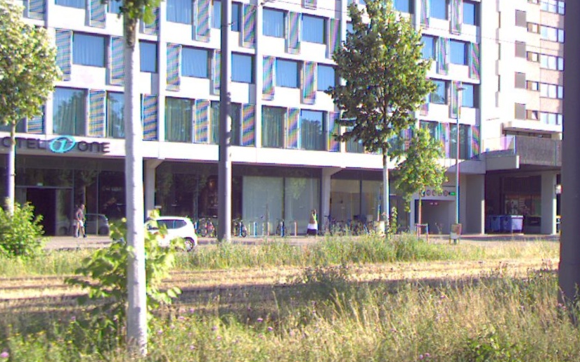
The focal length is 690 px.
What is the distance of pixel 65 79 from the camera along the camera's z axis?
118 feet

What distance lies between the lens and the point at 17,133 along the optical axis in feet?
114

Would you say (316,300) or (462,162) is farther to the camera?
(462,162)

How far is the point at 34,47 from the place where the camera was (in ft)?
51.9

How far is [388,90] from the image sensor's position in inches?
764

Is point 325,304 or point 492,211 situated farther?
point 492,211

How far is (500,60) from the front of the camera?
62274 millimetres

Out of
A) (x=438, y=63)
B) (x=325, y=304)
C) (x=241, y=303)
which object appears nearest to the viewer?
(x=325, y=304)

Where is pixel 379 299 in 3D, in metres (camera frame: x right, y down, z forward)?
(1.15, 1.45, 8.74)

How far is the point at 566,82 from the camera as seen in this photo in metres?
7.61

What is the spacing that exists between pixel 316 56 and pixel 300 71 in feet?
4.79

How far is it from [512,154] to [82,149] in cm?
2739

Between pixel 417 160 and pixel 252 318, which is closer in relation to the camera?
pixel 252 318

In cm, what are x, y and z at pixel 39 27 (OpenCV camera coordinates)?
(-575, -339, 1638)

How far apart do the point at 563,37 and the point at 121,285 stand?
5412 mm

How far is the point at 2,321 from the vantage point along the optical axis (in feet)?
23.5

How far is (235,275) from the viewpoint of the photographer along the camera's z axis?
12.6 metres

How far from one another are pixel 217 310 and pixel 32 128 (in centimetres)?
3017

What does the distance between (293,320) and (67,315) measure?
2281 millimetres

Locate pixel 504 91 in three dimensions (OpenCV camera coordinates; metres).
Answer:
(19.63, -7.80, 62.43)

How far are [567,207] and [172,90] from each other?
3283 centimetres

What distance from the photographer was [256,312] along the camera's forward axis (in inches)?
294

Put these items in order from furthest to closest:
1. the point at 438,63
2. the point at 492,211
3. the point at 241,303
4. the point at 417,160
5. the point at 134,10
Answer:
the point at 492,211, the point at 438,63, the point at 417,160, the point at 241,303, the point at 134,10
